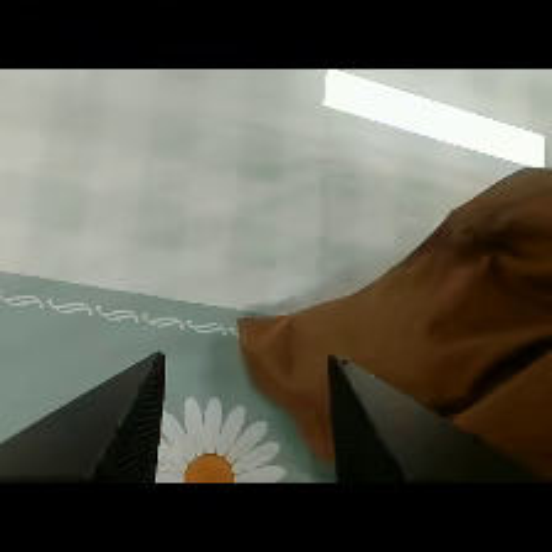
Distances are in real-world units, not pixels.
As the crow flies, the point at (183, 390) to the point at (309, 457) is 4 inches.
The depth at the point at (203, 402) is 18 inches.
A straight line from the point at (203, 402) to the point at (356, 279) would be 7 inches long.
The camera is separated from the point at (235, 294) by 19 inches.
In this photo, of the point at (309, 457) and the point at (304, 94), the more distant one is the point at (304, 94).
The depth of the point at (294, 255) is 20 inches.
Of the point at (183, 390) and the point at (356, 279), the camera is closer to the point at (183, 390).
